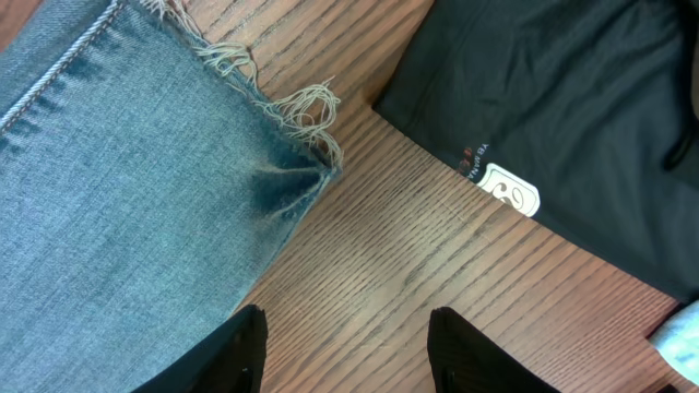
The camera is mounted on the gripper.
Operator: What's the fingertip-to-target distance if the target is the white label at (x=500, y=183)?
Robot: 119 millimetres
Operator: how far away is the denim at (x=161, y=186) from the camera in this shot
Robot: 161 millimetres
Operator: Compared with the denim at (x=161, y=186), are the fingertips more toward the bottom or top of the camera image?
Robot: bottom
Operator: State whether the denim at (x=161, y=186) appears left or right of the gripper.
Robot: left
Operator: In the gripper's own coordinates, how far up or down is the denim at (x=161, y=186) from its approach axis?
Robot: 8 millimetres up
